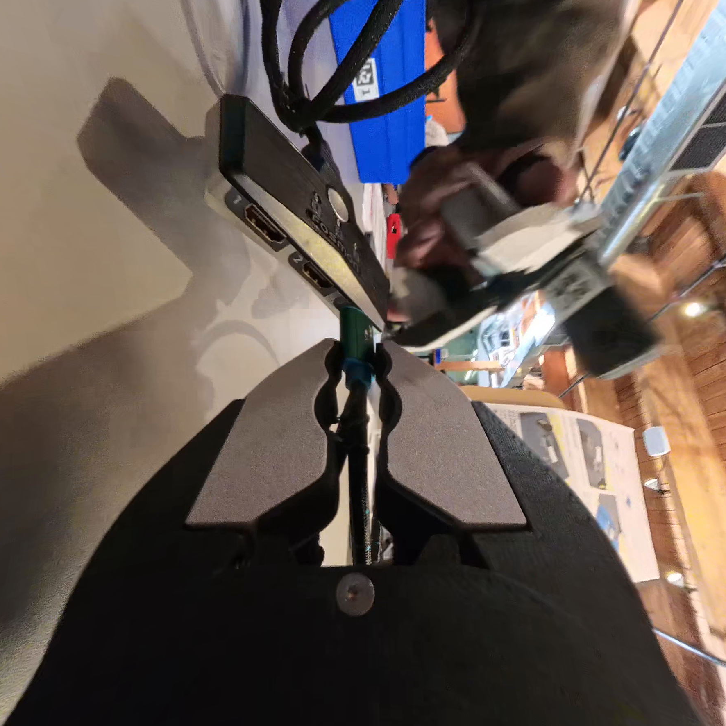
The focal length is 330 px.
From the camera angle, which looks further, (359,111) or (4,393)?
(359,111)

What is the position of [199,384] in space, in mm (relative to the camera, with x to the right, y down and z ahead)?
(-75, 9, 150)

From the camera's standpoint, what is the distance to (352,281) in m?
0.13

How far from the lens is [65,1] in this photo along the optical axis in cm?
9.5

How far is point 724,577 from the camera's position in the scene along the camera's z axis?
2.49 metres

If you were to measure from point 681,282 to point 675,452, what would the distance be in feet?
5.42

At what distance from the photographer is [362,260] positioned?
141 millimetres

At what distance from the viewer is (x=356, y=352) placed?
0.12 metres

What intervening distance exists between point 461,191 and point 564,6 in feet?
0.43

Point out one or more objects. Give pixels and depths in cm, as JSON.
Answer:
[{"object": "box", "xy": [275, 173], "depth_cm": 10.3}, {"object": "blue panel", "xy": [386, 79], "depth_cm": 40.3}, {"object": "printed sheet", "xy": [565, 462], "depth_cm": 58.3}]

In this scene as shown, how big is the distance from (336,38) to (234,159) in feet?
1.39

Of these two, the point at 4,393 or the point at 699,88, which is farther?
the point at 699,88

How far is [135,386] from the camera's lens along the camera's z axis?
11.6cm

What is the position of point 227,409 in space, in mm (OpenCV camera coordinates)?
(-38, 13, 91)

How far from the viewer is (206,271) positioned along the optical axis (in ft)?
0.51

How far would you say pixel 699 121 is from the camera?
1996mm

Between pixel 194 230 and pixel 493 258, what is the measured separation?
5.10 inches

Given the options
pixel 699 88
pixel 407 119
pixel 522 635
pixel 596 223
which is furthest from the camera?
pixel 699 88
